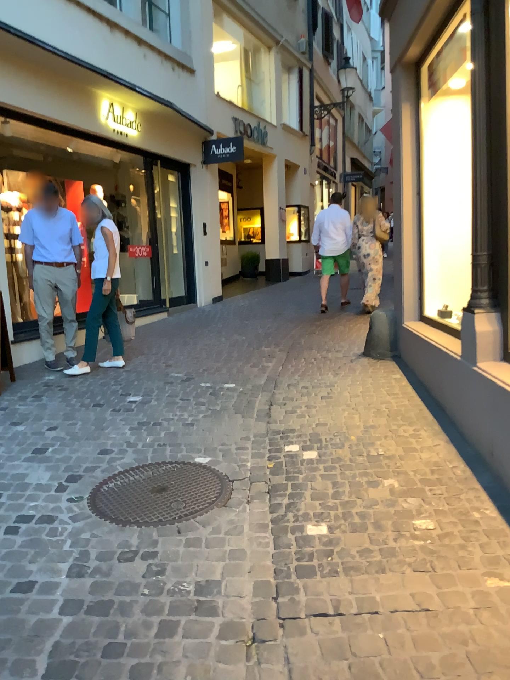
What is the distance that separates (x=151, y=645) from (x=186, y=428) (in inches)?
80.4

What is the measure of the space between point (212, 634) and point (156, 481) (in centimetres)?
125

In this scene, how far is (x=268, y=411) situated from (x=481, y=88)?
246 cm

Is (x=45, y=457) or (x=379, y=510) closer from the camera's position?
(x=379, y=510)

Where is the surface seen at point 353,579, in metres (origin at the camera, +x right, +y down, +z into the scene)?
(0.38, 0.94, 2.15)

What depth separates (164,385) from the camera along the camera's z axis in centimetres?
476

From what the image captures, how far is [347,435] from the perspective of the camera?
3584 mm

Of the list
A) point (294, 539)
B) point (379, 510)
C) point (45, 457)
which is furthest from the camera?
point (45, 457)

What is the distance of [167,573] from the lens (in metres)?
2.23

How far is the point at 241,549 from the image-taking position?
2.39 meters

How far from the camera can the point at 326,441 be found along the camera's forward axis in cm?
352

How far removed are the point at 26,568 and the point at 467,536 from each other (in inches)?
71.6

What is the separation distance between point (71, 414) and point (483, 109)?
3.29 metres

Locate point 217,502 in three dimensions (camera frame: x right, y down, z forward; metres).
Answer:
(-0.18, 0.85, 2.82)

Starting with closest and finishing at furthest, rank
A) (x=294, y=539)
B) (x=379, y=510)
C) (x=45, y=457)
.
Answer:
(x=294, y=539) → (x=379, y=510) → (x=45, y=457)

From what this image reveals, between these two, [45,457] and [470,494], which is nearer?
[470,494]

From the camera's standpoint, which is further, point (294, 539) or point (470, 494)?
point (470, 494)

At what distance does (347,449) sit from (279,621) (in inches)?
60.5

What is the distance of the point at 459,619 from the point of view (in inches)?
75.0

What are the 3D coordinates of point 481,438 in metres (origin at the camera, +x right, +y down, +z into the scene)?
(1.24, 0.58, 3.09)

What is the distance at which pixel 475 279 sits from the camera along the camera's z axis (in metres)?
3.20

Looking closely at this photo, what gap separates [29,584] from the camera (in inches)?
85.5

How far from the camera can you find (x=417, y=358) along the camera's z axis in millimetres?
4512
